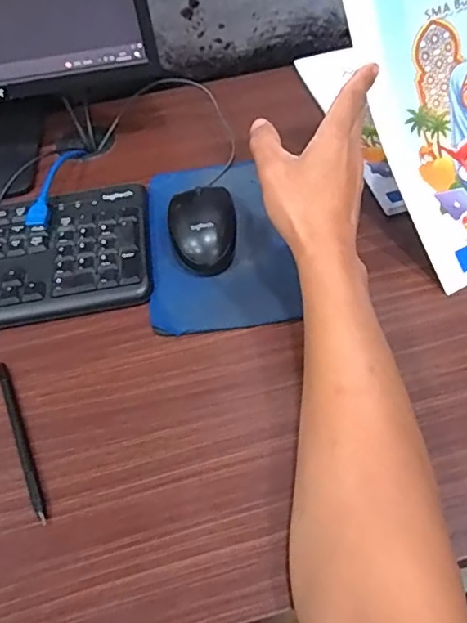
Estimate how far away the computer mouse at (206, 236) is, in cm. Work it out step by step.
Edges: (203, 186), (203, 276)
Actual size ≈ 8.1 cm
Size in pixels = 276 - 186 = 90 px
Focal length ≈ 550 px
Distance from the camera = focal length * actual size / size in pixels = 550 * 8.1 / 90 = 49.5 cm
